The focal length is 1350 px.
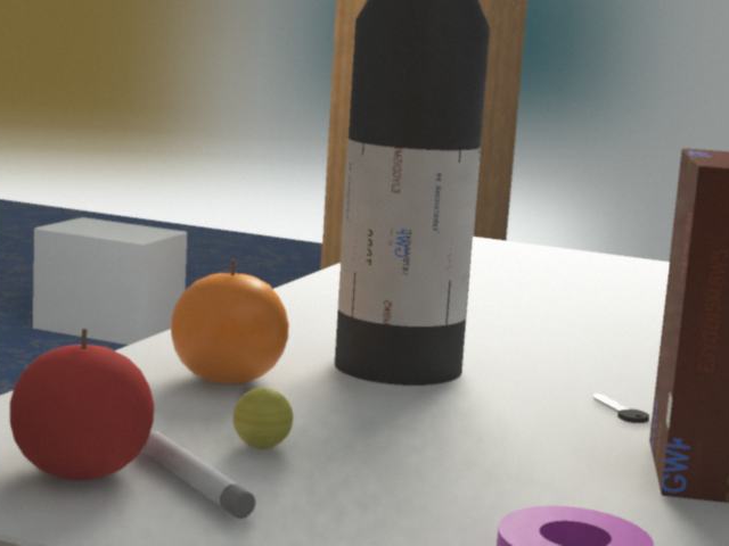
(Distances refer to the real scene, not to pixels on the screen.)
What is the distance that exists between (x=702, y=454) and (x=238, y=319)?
28.9 centimetres

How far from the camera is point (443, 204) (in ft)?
2.828

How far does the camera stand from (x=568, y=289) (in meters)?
1.223

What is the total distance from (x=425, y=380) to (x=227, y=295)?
14.7 cm

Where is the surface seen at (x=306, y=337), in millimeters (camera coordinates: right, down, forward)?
(-42, 47, 989)

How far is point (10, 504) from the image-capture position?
638 millimetres

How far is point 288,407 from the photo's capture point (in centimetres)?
73.5

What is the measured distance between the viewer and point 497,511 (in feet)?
2.201

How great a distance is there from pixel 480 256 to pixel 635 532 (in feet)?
2.510

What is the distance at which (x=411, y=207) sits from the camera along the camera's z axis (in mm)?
857

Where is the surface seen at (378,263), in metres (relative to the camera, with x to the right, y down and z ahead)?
(0.009, -0.006, 0.869)

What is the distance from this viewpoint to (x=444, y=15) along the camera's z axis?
2.752 ft

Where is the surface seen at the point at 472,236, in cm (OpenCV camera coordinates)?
(7.1, -2.5, 89.3)

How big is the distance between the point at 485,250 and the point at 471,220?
20.03 inches

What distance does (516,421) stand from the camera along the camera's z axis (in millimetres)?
820

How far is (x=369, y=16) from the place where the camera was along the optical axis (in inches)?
33.60

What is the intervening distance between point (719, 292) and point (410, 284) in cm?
23.8
